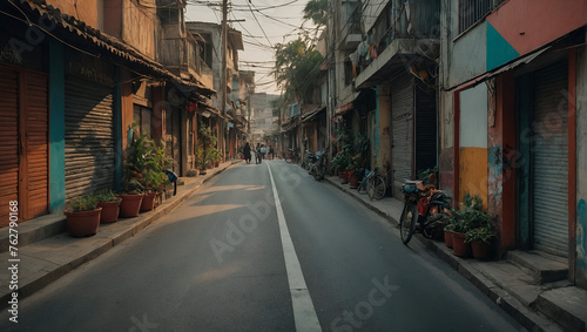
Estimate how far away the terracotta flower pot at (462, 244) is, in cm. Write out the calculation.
Edge pixels: (461, 232), (461, 257)
Real span ~ 37.7 cm
Span in the image = 257 - 232 = 25 px
Focal length ~ 390 px
Depth = focal length * real span / span in the image = 390 * 37.7 / 25 = 588.1 cm
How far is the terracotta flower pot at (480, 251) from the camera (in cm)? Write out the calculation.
Edge pixels: (471, 245), (490, 245)
Real span ~ 29.4 cm
Span in the image = 490 - 471 = 19 px
Depth = focal length * real span / span in the image = 390 * 29.4 / 19 = 603.5 cm
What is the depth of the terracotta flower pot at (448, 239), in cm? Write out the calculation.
Edge pixels: (447, 231), (449, 248)
Real span ~ 28.8 cm
Span in the image = sqrt((449 - 447)**2 + (248 - 231)**2) = 17 px
Depth = focal length * real span / span in the image = 390 * 28.8 / 17 = 660.7 cm
